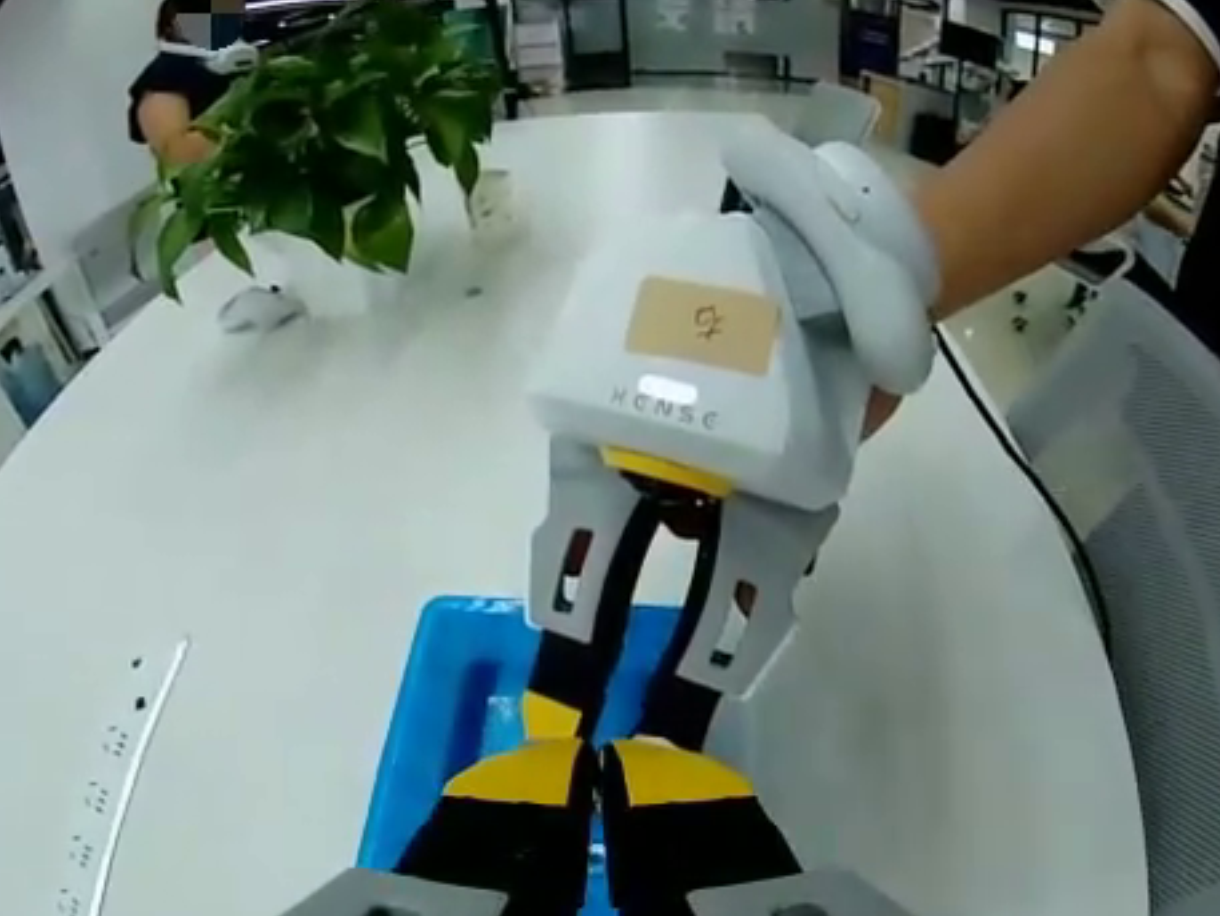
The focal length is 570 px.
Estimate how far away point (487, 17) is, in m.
1.219
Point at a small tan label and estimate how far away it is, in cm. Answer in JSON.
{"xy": [684, 321], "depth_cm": 9.6}
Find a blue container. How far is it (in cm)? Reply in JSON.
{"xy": [471, 655], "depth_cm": 26.2}
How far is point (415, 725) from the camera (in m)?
0.208
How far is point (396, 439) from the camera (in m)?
0.401
